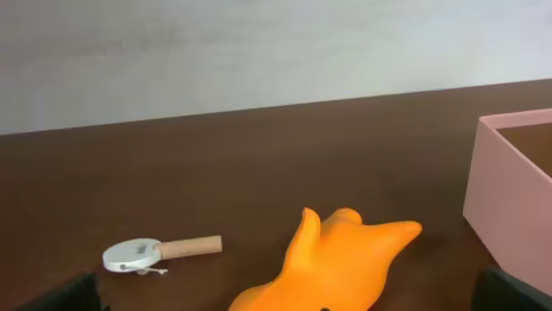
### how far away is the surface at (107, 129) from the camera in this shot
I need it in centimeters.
approximately 62.0 cm

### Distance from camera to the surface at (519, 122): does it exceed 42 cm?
no

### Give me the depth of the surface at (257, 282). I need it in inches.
approximately 12.5 in

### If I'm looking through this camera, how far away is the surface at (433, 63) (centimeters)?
approximately 58.7 cm

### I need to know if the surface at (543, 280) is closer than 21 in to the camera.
yes

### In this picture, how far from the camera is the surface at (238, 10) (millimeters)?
approximately 550 mm

